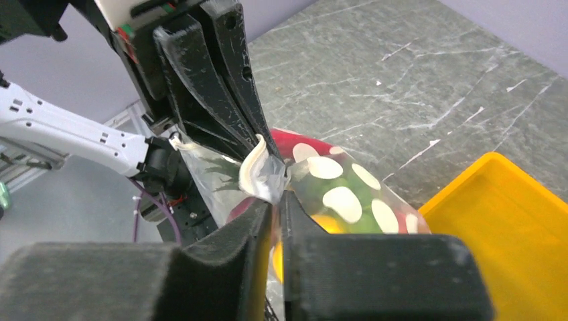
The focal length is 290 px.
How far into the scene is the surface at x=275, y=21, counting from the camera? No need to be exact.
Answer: 787 millimeters
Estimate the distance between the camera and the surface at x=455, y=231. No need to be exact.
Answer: 482 millimeters
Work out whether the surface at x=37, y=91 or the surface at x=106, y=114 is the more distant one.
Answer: the surface at x=106, y=114
